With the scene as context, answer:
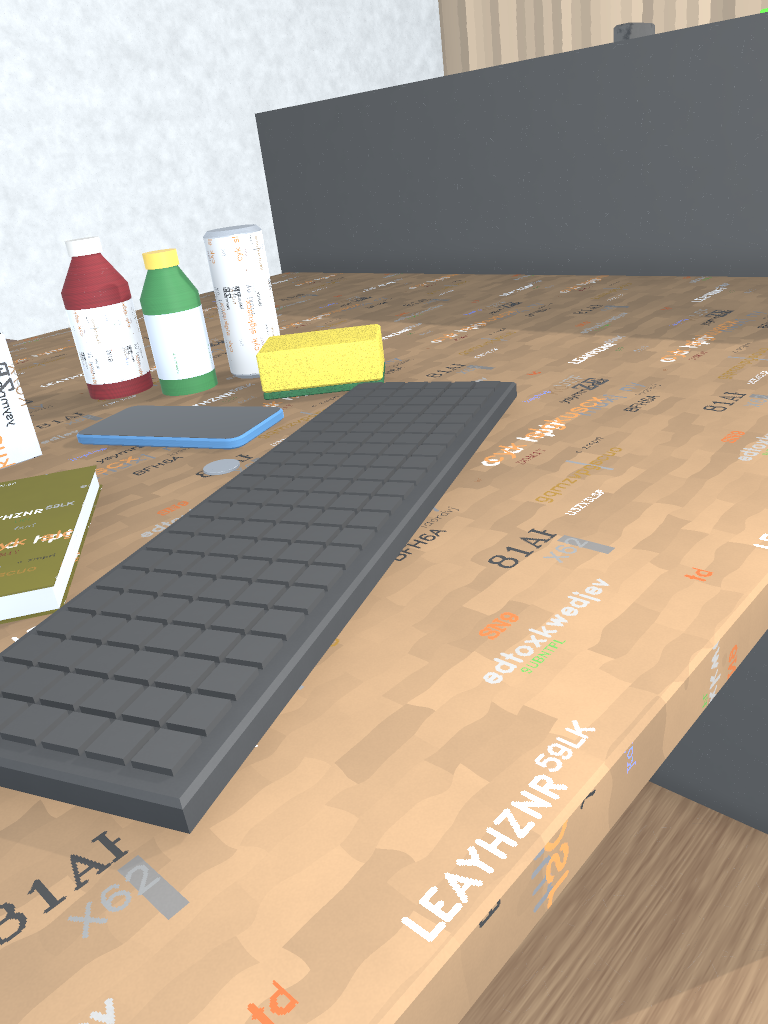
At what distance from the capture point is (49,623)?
343mm

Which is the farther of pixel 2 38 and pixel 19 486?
pixel 2 38

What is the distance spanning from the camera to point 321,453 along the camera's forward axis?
49.9 centimetres

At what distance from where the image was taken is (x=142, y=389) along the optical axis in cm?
76.4

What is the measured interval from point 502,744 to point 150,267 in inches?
22.69

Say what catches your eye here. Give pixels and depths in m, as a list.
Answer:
- sponge [321, 361]: 0.669 m
- bottle [104, 324]: 0.726 m

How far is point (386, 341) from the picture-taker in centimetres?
83.4

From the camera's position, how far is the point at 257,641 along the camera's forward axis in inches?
12.22

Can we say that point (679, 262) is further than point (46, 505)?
Yes

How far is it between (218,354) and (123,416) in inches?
9.29

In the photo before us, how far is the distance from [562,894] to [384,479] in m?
0.929

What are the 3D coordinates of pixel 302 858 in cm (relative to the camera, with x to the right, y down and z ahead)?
(-2.4, 10.1, 23.3)

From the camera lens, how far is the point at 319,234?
1345 mm

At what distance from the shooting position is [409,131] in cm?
114.4

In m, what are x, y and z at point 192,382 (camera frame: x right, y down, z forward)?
(-0.175, -0.119, 0.731)

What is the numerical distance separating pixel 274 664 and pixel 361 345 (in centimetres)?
41.3

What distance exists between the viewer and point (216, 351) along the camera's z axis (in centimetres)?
89.2

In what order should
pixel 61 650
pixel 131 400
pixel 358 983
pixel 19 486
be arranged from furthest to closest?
pixel 131 400, pixel 19 486, pixel 61 650, pixel 358 983
